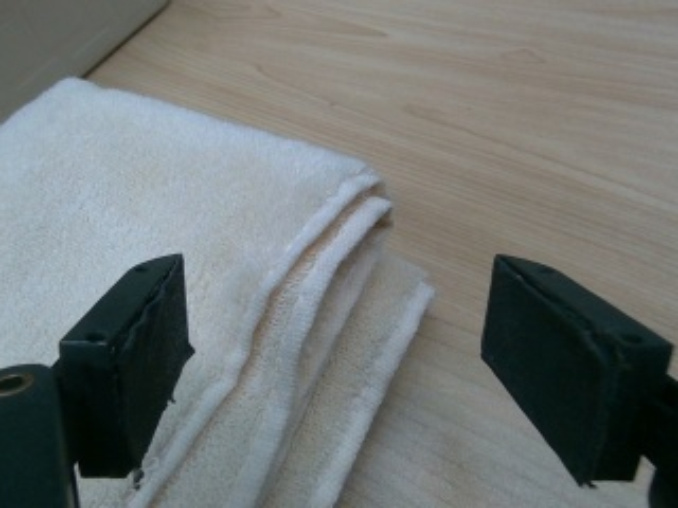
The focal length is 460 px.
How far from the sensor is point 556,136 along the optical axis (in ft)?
0.68

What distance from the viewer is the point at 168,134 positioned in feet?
0.47

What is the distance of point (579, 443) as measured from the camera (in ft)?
0.24

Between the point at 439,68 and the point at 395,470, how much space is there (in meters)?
0.19

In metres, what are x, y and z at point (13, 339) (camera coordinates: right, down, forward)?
(-0.086, 0.023, 0.114)

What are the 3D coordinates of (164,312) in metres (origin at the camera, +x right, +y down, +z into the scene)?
(-0.031, 0.010, 0.080)

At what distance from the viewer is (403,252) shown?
180mm

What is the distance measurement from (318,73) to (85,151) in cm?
14.2

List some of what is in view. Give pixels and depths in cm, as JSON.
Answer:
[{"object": "towel", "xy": [90, 212], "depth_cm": 13.7}]

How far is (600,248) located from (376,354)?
9.9 cm

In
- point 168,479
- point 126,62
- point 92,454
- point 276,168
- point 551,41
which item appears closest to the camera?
point 92,454

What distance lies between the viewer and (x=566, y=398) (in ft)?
0.25

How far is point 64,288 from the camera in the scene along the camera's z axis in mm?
124

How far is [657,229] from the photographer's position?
17.8 centimetres

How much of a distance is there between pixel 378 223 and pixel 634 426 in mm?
77

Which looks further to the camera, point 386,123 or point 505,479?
point 386,123

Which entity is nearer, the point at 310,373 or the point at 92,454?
the point at 92,454

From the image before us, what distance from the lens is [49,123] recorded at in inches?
5.85
